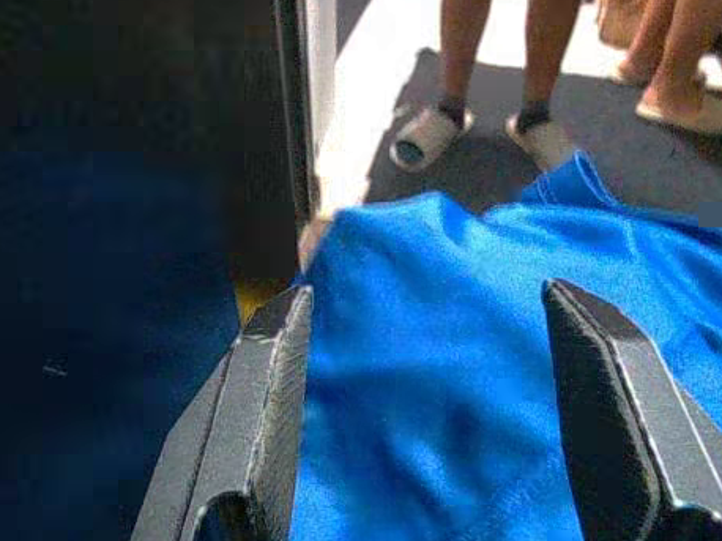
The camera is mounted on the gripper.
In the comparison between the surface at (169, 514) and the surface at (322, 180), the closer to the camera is the surface at (169, 514).
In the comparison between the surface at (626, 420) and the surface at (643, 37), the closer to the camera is the surface at (626, 420).
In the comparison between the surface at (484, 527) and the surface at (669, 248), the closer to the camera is the surface at (484, 527).
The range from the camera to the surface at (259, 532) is 7.3 cm.
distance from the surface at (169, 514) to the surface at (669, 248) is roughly 18.4 cm
